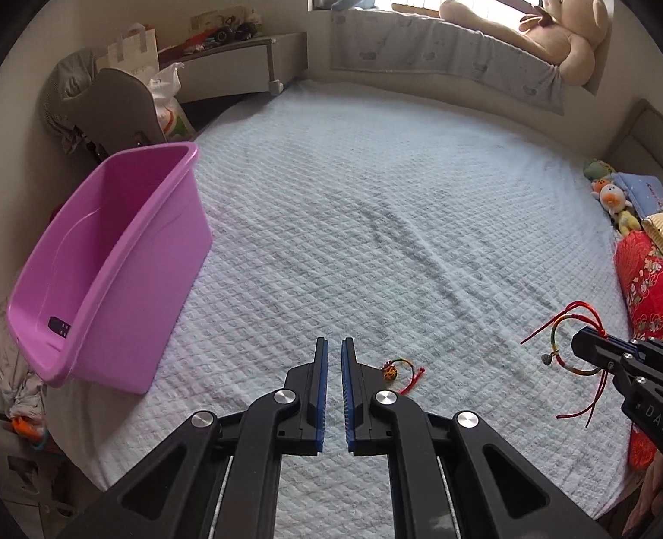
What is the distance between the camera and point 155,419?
0.264 m

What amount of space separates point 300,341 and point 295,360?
27 mm

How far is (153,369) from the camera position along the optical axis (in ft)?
0.989

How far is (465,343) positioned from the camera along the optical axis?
0.342 meters

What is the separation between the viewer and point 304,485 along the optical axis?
0.771ft

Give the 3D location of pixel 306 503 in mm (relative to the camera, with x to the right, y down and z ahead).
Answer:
(-30, 275, 220)

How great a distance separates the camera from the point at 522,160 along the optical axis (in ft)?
2.264

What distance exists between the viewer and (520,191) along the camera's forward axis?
0.577 metres

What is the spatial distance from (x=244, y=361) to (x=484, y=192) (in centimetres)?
62.4

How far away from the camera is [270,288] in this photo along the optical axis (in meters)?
0.393

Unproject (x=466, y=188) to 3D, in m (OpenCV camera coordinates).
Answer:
(0.322, -0.195, 0.555)

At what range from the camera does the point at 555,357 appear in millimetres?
318

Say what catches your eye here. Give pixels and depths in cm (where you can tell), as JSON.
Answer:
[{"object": "white bedspread", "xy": [377, 231], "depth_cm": 46.2}, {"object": "large teddy bear", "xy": [558, 28]}, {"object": "chair", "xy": [114, 110]}, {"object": "red cushion", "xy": [649, 279]}, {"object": "purple bin", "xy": [105, 266]}, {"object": "small bell", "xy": [389, 373]}]

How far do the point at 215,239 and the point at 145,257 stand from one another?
200 millimetres

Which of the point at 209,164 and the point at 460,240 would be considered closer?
the point at 460,240

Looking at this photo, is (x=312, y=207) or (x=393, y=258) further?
(x=312, y=207)

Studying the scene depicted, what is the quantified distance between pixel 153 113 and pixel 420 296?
84.7cm

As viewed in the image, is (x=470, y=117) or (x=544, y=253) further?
(x=470, y=117)
